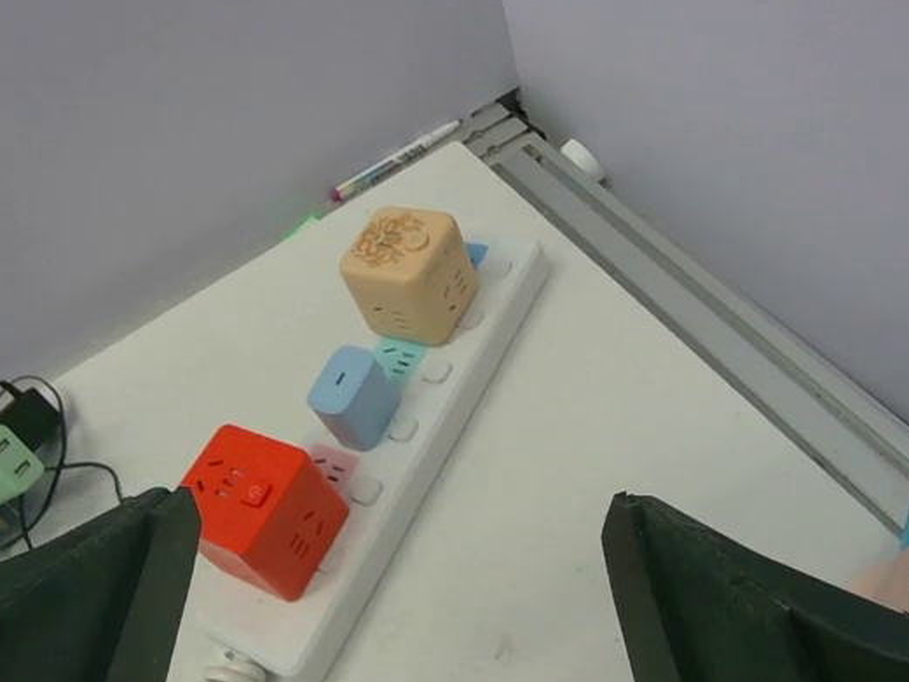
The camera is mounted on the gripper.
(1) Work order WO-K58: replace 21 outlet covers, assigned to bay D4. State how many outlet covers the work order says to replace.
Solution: 21 outlet covers
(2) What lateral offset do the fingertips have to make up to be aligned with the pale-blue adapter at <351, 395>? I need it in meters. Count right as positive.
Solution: -0.029
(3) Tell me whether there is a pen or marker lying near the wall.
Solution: Yes, there is one.
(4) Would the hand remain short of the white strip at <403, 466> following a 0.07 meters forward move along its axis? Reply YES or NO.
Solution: YES
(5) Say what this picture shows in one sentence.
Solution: A white power strip holding several colored plug adapters lies on a white tabletop, seen between two dark gripper fingers.
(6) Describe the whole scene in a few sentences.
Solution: A white work surface sits beside plain grayish walls, with a metal rail running along its right side. A white power strip with red, light blue and tan block-shaped adapters lies across it, and a pen rests by the back wall. Dark gripper fingers reach in from the bottom corners, and black cables and a pale green object are at the left edge.
